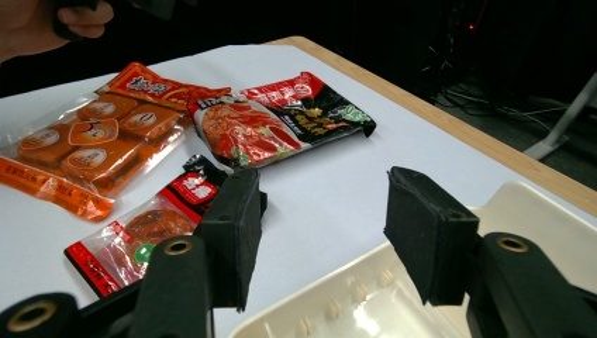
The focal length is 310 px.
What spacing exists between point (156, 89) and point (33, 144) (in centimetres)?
17.5

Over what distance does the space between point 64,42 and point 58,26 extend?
26 millimetres

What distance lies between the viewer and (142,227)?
0.266m

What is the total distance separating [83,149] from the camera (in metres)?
0.335

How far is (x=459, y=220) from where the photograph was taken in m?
0.068

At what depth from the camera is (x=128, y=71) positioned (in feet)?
1.606

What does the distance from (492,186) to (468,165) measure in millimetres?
37

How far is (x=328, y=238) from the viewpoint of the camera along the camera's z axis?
287mm

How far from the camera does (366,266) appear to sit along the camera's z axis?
0.723 ft

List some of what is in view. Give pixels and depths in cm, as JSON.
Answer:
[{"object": "small red-and-black packet", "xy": [151, 227], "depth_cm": 26.7}, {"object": "cream divided tray", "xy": [366, 296], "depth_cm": 24.0}, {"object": "orange snack packet", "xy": [90, 145], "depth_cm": 34.2}, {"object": "black-and-red soup packet", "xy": [282, 119], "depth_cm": 38.4}]

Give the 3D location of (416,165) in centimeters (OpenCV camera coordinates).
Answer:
(14.1, -0.4, 36.6)

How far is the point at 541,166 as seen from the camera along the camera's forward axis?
39.1 centimetres

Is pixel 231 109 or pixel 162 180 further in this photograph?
pixel 231 109

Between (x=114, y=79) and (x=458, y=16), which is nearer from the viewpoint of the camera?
(x=114, y=79)

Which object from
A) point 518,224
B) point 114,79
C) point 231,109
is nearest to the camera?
point 518,224

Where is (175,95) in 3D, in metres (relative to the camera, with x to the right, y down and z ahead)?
(-0.182, -0.109, 0.452)

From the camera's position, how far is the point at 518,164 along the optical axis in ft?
1.281

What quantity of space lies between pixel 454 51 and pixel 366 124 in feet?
5.719
